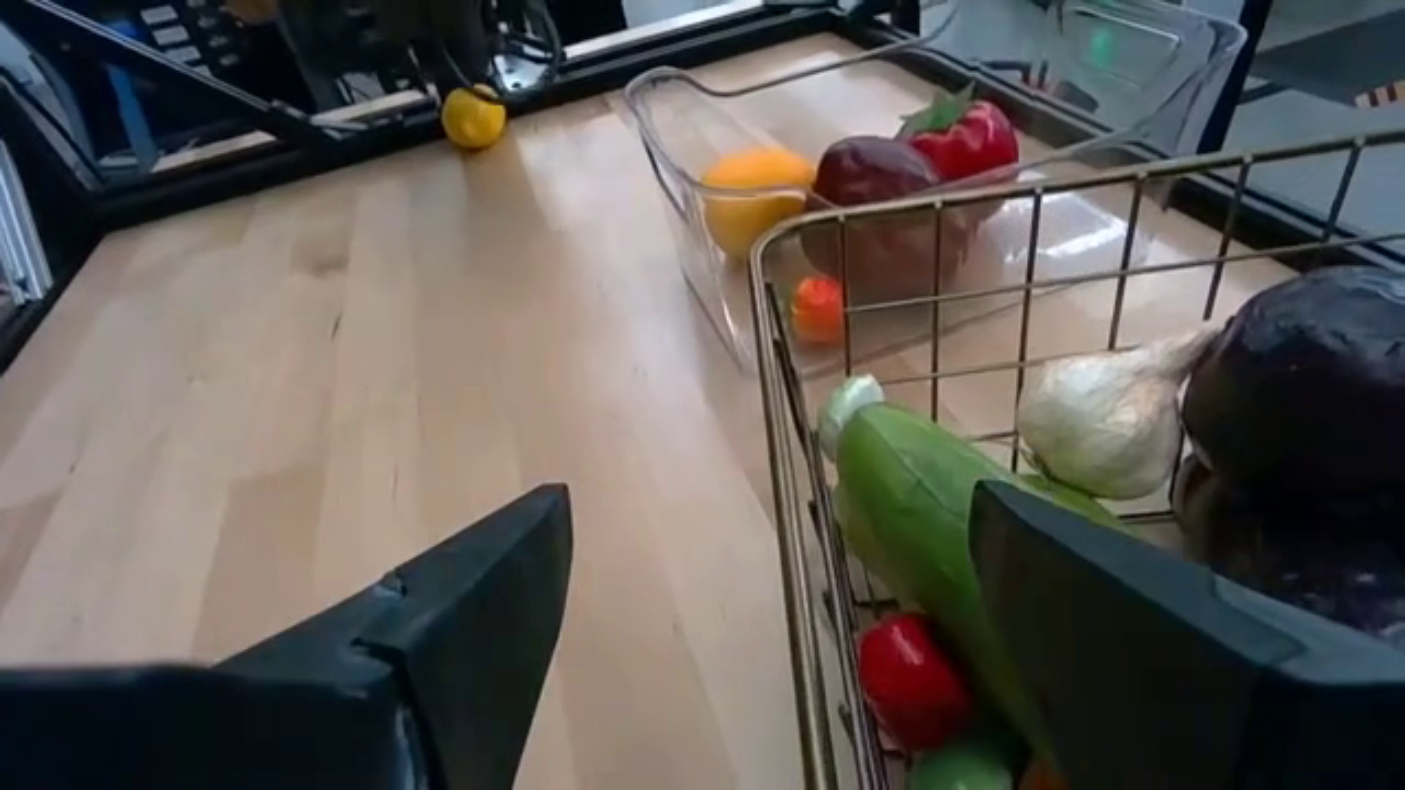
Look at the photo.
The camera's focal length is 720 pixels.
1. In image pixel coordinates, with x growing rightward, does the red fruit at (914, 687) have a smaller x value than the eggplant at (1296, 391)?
yes
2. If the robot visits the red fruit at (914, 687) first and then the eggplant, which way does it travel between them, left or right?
right
